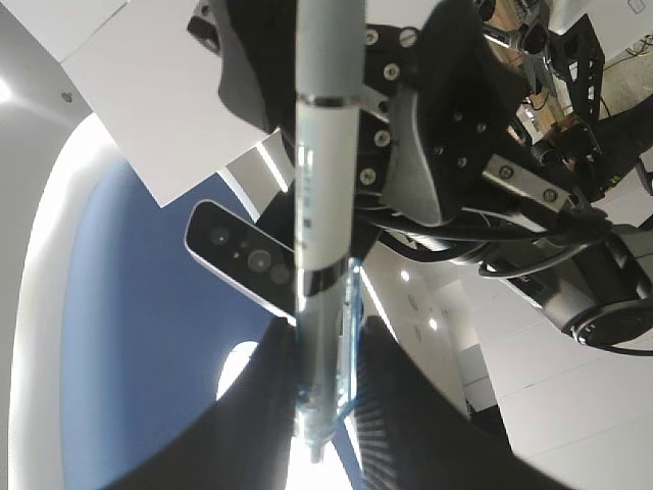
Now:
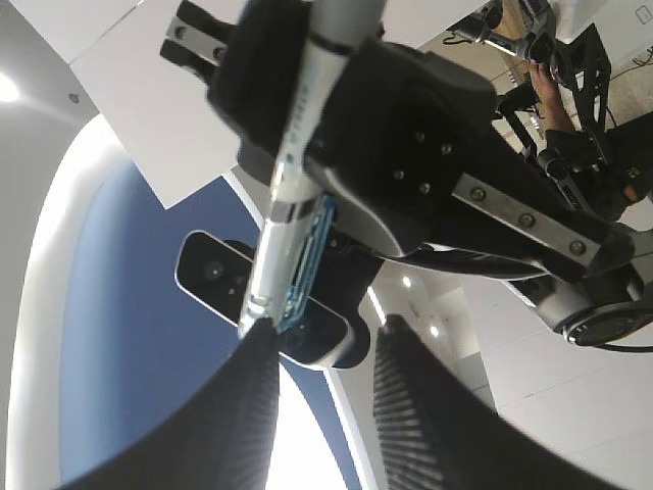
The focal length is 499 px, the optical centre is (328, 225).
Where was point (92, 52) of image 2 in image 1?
[83, 51]
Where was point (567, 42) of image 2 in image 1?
[561, 33]
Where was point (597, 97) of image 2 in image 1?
[591, 88]
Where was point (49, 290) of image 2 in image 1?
[46, 291]
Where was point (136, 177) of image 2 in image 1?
[131, 177]
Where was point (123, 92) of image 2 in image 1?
[116, 91]
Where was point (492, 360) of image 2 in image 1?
[491, 352]
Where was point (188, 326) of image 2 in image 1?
[187, 324]
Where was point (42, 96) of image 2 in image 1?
[35, 96]
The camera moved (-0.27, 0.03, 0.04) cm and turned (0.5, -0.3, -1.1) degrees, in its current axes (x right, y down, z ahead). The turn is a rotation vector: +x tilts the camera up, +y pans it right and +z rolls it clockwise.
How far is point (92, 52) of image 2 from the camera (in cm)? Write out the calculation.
Same point in image 1: (83, 51)
Lens distortion: small
With the camera's turn undone = (83, 51) rotated by (-0.5, 0.3, 1.1) degrees = (90, 52)
Parallax in x = 90 - 92 = -2 px, too small to triangulate
Depth ~ 107.7 cm
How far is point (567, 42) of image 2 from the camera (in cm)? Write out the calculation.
Same point in image 1: (561, 33)
Lens distortion: small
With the camera's turn undone = (561, 33) rotated by (-0.5, 0.3, 1.1) degrees = (567, 42)
Parallax in x = 567 - 567 = 0 px, too small to triangulate
Depth ~ 149.7 cm
